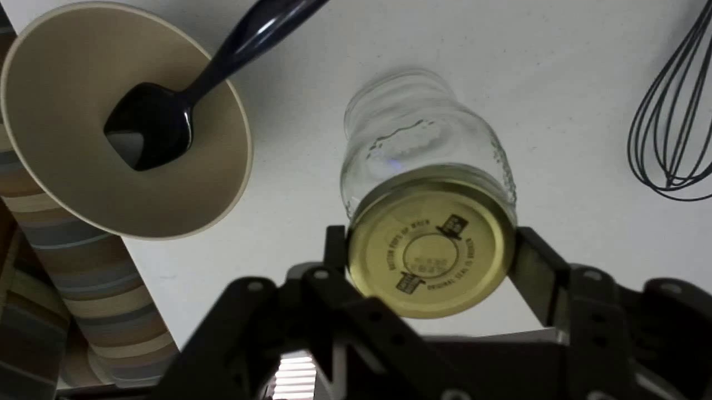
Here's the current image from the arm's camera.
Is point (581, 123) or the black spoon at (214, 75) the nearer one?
The black spoon at (214, 75)
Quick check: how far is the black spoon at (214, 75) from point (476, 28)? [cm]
17.8 centimeters
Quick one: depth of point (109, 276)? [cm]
43.9 centimeters
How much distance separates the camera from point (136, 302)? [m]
0.457 meters
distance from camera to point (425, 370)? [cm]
7.6 centimeters
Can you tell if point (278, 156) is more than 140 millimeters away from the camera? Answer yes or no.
Yes
